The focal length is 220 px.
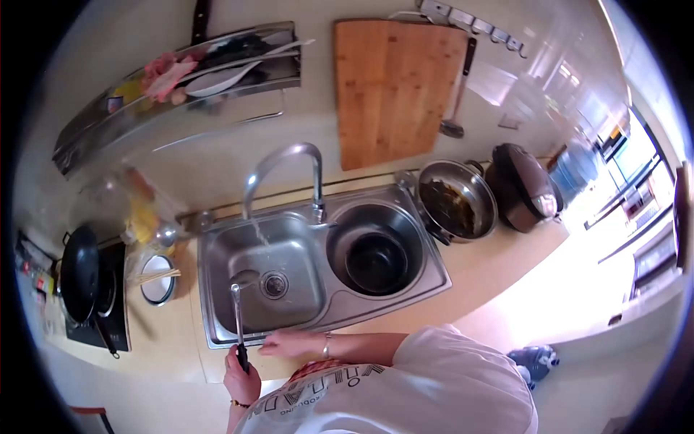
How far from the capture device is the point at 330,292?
61.8 cm

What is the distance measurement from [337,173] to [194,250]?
53.8 cm

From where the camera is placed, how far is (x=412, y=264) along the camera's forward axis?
737 mm

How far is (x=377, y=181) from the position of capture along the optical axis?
32.22 inches

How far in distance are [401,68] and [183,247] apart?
81.8cm

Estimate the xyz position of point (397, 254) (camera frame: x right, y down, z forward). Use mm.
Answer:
(158, 122, 749)

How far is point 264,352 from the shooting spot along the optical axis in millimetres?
383

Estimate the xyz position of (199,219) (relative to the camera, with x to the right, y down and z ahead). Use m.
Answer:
(-0.513, 0.002, 0.629)

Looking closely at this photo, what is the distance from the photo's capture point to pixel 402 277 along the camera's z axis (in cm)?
71.2

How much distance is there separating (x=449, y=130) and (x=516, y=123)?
1.544 ft

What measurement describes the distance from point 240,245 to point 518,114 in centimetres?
166.9

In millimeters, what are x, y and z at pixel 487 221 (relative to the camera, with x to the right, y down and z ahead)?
(518, 10, 739)

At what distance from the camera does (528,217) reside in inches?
25.25

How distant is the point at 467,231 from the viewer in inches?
29.04

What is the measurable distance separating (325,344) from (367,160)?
1.706 ft

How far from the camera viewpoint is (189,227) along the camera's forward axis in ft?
2.013

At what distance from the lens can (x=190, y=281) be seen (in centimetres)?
54.6
